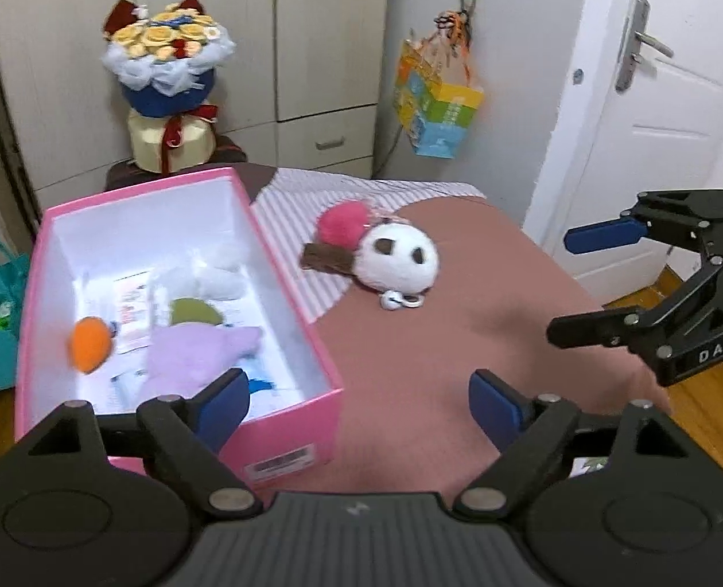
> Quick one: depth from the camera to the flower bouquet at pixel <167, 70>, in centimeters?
~63.5 centimeters
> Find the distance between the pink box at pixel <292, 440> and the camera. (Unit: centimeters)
~25.5 centimeters
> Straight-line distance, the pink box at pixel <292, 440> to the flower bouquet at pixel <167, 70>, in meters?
~0.691 meters
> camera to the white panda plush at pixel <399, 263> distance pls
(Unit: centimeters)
~41.9 centimeters
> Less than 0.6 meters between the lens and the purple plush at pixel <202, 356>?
yes
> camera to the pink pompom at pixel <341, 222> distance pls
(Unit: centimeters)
~45.4 centimeters
